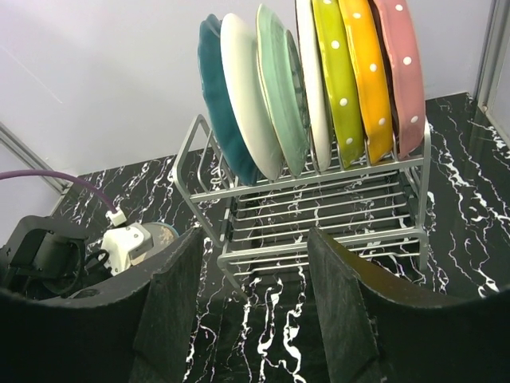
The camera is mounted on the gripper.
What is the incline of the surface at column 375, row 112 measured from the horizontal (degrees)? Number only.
75
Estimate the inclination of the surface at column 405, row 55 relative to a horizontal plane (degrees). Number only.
47
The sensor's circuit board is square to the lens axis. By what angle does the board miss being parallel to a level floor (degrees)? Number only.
47
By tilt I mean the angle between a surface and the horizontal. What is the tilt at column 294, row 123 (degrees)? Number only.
84
